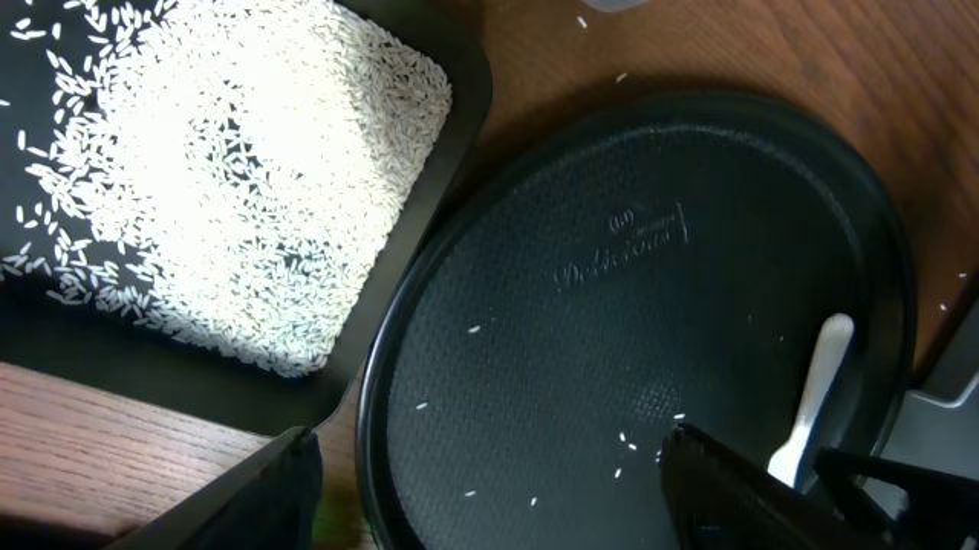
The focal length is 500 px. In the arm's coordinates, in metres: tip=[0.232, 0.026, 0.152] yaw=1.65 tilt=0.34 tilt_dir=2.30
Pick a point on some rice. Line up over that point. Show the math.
Rice: pixel (250, 196)
Where the gripper would land: (405, 268)
Gap right in the picture ≈ -0.066 m
Gap up in the picture ≈ 0.035 m
Picture right, in the arm's axes = (cos(yaw), sin(yaw)) = (cos(1.65), sin(1.65)) = (-0.079, 0.997)
Picture up, in the arm's axes = (-sin(yaw), cos(yaw)) = (-0.997, -0.079)
Move = gap right · picture right + gap up · picture up = -0.066 · (-0.079, 0.997) + 0.035 · (-0.997, -0.079) = (-0.030, -0.069) m
Goal = tip + move = (0.232, 0.026) + (-0.030, -0.069) = (0.202, -0.043) m
Distance to move = √((-0.030)² + (-0.069)²) = 0.075 m
Lined up to begin with (within 0.02 m)? 0.075 ≥ 0.02, so no
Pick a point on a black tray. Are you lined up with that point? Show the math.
Black tray: pixel (69, 342)
Where the gripper would land: (405, 268)
Gap right in the picture ≈ -0.138 m
Gap up in the picture ≈ -0.022 m
Picture right, in the arm's axes = (cos(yaw), sin(yaw)) = (cos(1.65), sin(1.65)) = (-0.079, 0.997)
Picture up, in the arm's axes = (-sin(yaw), cos(yaw)) = (-0.997, -0.079)
Move = gap right · picture right + gap up · picture up = -0.138 · (-0.079, 0.997) + (-0.022) · (-0.997, -0.079) = (0.033, -0.136) m
Goal = tip + move = (0.232, 0.026) + (0.033, -0.136) = (0.265, -0.110) m
Distance to move = √(0.033² + (-0.136)²) = 0.140 m
Lined up (within 0.02 m)? 0.140 ≥ 0.02, so no
